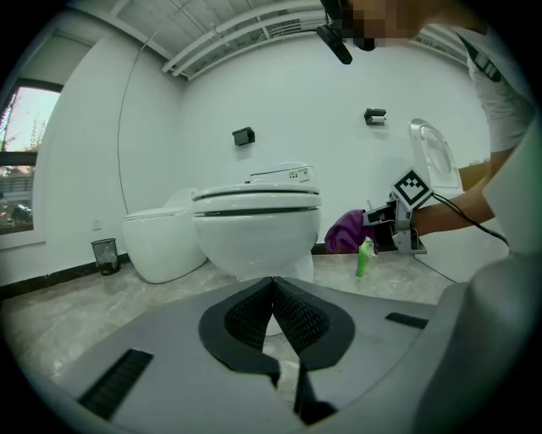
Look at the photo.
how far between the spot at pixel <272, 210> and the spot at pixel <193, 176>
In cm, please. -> About 150.1 cm
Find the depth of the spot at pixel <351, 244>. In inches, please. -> About 10.9 in
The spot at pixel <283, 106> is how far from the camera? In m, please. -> About 0.962 m
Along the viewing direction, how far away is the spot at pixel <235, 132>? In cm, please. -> About 101.5 cm
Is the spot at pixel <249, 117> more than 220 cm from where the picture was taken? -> No
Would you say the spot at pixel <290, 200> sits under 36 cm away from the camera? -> Yes
